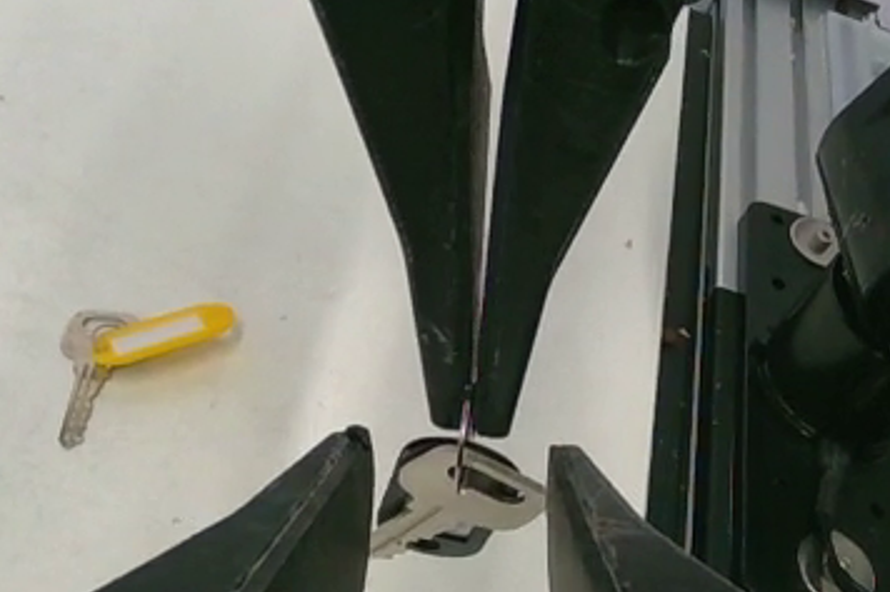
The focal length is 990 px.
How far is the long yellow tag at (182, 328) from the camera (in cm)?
32.1
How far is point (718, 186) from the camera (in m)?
0.471
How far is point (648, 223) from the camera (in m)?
0.442
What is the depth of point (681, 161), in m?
0.476
